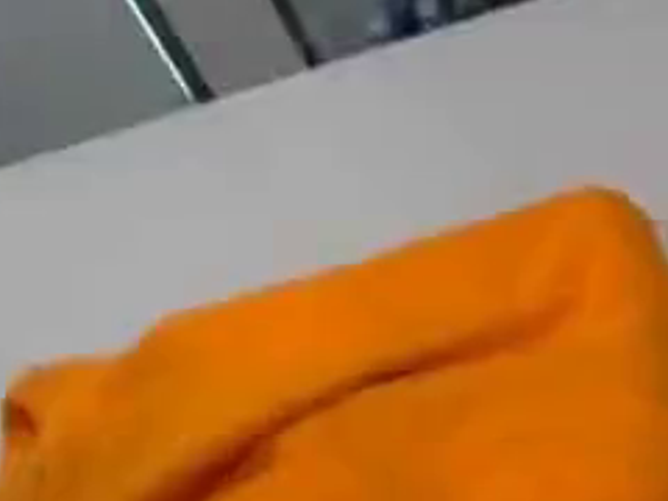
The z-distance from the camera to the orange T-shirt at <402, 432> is 10.1 inches.
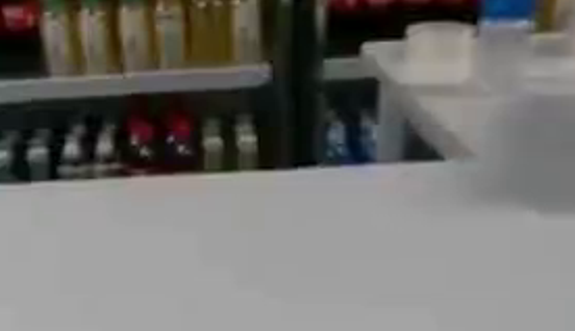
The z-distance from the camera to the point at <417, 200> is 23.3 inches.
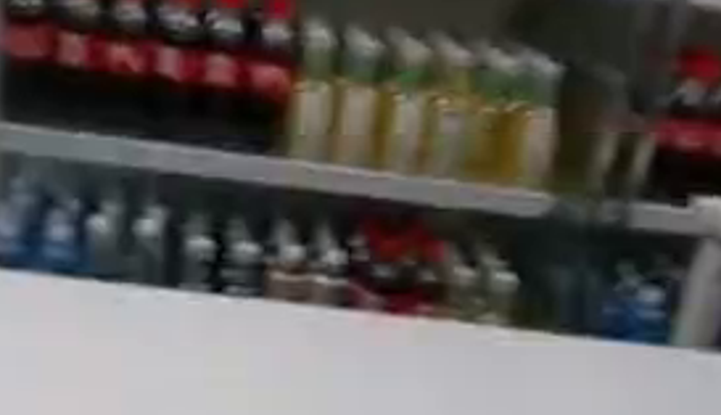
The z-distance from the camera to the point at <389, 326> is 24.7 inches.
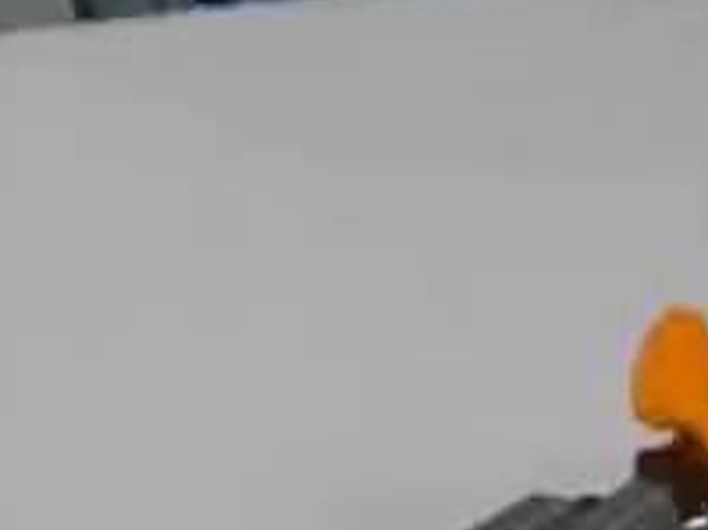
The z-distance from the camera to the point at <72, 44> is 24.0 inches.
